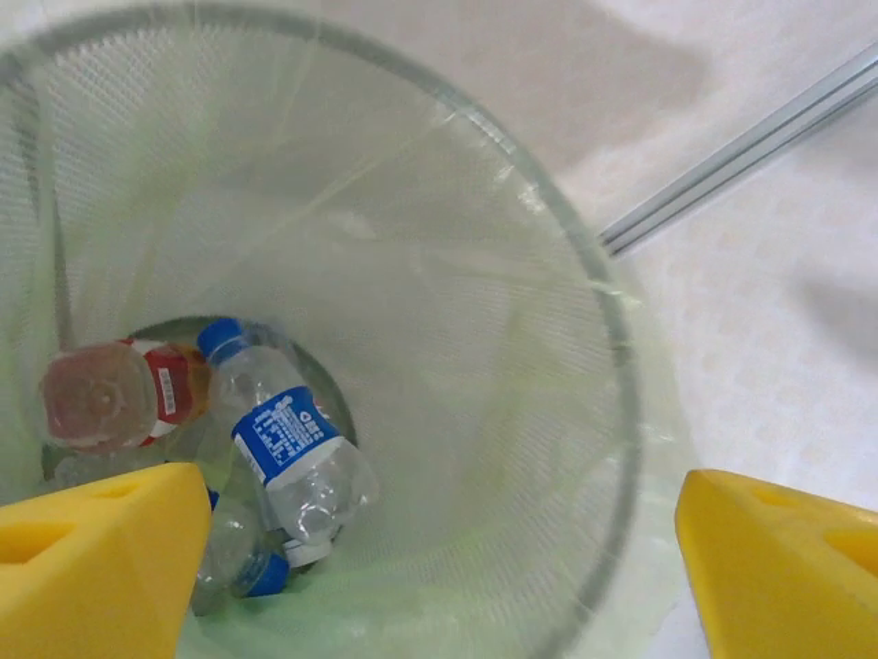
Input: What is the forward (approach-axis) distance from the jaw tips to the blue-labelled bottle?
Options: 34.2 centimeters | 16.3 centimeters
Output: 16.3 centimeters
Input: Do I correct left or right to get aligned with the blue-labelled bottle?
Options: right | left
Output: left
